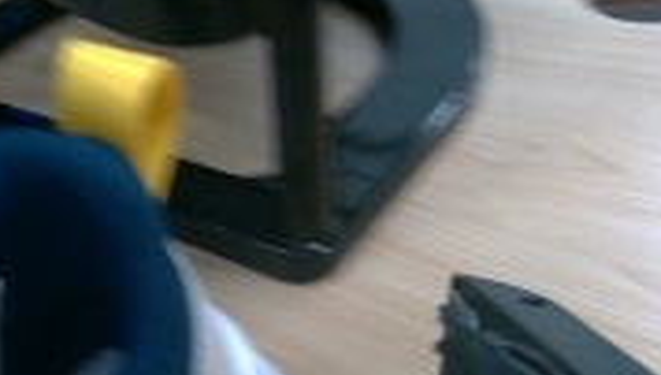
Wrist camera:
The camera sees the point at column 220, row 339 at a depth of 17.2 centimeters.
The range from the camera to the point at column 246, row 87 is 36.3 centimeters.
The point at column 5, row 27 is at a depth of 40.8 centimeters.
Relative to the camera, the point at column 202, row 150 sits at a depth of 32.7 centimeters.
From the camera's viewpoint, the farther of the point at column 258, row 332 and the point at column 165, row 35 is the point at column 258, row 332.
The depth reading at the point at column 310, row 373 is 23.2 centimeters.
